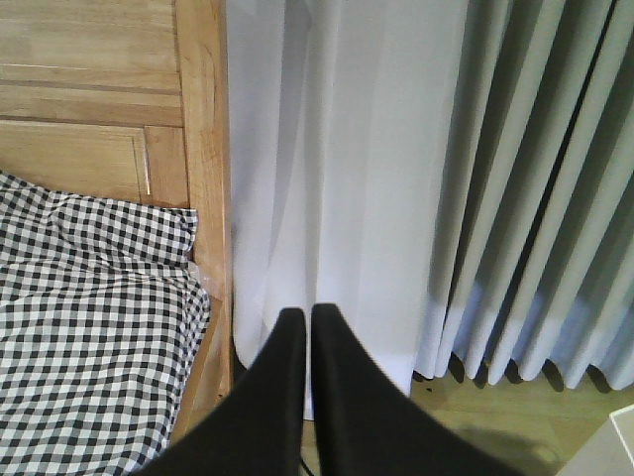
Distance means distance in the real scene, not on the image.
If I drew a straight line from point column 222, row 403 to point column 331, row 46, how long would it be?
77.9 cm
What's the camera-distance offset of point column 331, row 46 beyond point column 140, row 416?
20.0 cm
Report the depth value at point column 222, row 403.
7.8 cm
What's the z-distance of point column 406, row 89 from the camera?
86.6 cm
Quick one: depth of point column 345, row 287?
100.4 cm
Camera distance of point column 355, row 57?
82.3 cm
Range to point column 436, row 153?
90.4 cm
